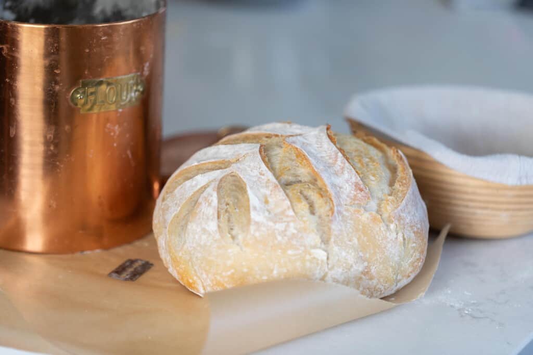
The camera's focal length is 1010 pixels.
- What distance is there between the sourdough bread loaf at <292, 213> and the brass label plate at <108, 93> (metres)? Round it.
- Roughly 0.19 m in a straight line.
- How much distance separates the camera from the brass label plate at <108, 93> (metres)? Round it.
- Close to 0.83 m.
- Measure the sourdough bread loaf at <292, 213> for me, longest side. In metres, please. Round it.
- Best guess, 0.21 m.
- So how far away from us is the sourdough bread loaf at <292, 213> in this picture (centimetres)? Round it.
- Estimated at 76 cm.
